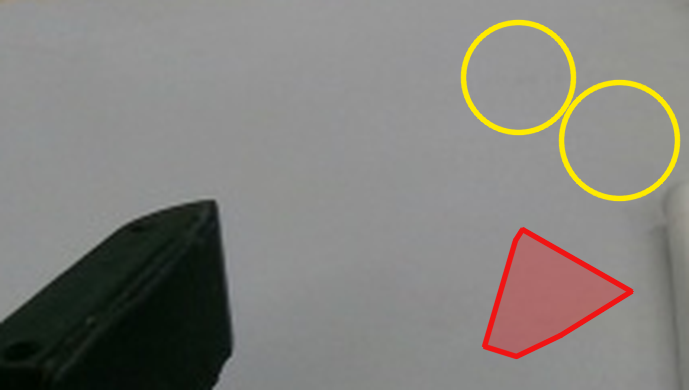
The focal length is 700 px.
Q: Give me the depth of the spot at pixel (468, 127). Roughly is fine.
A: About 31 cm
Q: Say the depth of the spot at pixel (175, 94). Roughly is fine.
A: About 33 cm
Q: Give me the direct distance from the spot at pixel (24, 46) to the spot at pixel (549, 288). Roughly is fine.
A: About 28 cm
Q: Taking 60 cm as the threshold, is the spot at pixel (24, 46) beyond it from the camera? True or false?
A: False
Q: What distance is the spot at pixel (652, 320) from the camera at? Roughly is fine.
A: About 22 cm
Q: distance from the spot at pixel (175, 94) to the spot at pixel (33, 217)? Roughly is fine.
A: About 9 cm
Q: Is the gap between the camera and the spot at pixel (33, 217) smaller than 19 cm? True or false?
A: False
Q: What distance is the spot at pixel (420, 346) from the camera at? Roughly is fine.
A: About 21 cm
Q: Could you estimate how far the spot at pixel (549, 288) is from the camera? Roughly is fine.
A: About 23 cm
